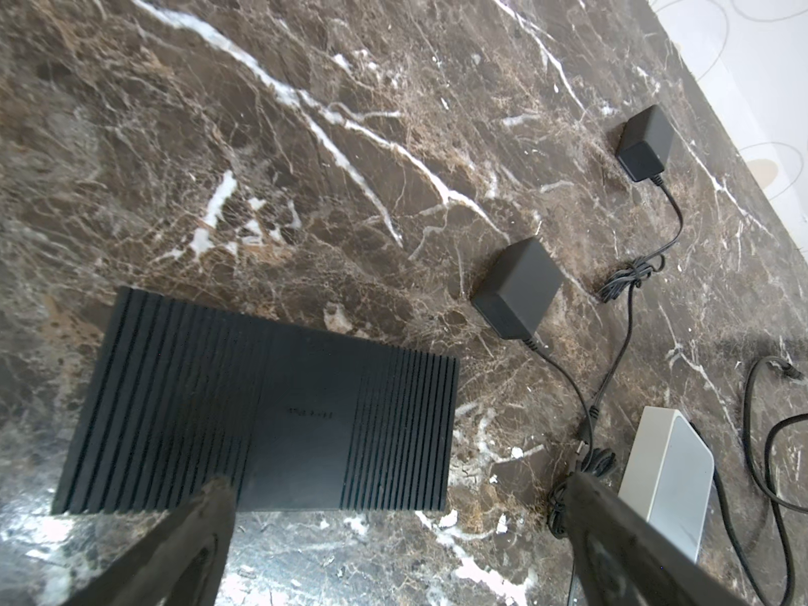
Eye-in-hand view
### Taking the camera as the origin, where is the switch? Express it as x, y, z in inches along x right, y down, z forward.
(-2.1, 1.5, 5.1)

